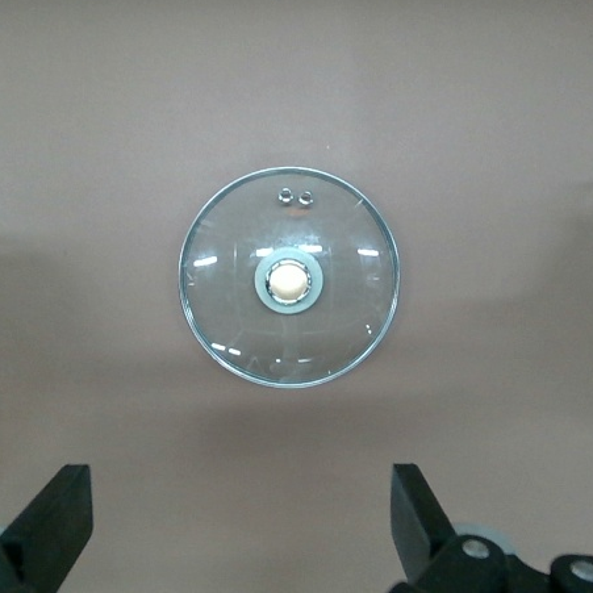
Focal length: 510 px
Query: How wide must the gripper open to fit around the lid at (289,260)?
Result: about 9.3 inches
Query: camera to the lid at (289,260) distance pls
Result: about 20.0 inches
